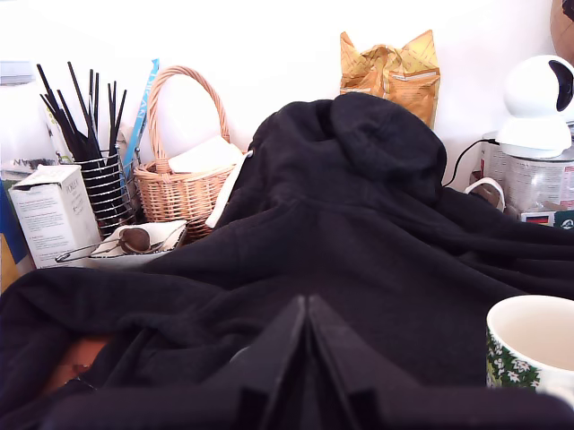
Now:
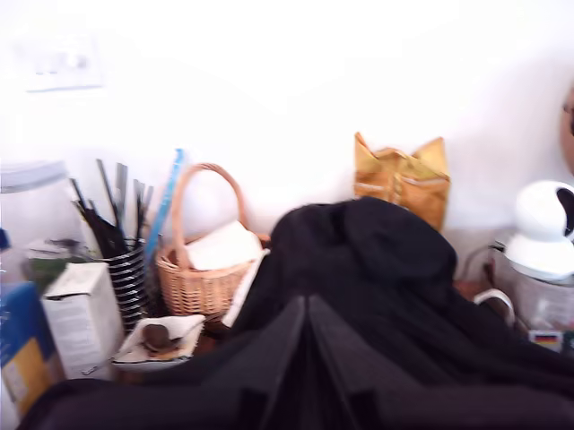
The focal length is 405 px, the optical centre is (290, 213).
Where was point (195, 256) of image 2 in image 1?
[175, 165]
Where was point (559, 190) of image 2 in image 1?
[553, 62]
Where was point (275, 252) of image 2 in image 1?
[259, 152]
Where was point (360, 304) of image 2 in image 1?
[348, 197]
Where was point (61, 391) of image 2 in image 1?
[30, 282]
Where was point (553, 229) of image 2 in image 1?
[546, 104]
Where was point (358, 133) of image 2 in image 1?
[344, 33]
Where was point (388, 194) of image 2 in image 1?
[376, 93]
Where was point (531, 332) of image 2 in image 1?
[522, 215]
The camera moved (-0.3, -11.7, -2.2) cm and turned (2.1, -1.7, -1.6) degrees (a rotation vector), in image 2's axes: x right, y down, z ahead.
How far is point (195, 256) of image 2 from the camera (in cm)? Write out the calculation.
Match in image 1: (175, 165)
Lens distortion: small
Corrected for the turn = (175, 165) rotated by (-2.1, 1.7, 1.6) degrees = (189, 177)
Parallax in y = 177 - 256 = -79 px
Pixels from centre = 177 - 213 = -36 px
Depth = (focal length * move down - pixels from centre * move ahead) / parallax = (405 * (-11.7) - (-36) * (-2.2)) / (-79) = (-4738.5 - 79.2) / (-79) = -4817.7 / (-79) = 61.0 cm
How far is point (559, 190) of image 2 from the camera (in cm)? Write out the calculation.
Match in image 1: (553, 62)
Lens distortion: small
Corrected for the turn = (553, 62) rotated by (-2.1, 1.7, 1.6) degrees = (571, 83)
Parallax in y = 83 - 190 = -107 px
Pixels from centre = 83 - 213 = -130 px
Depth = (focal length * move down - pixels from centre * move ahead) / parallax = (405 * (-11.7) - (-130) * (-2.2)) / (-107) = (-4738.5 - 286) / (-107) = -5024.5 / (-107) = 47.0 cm
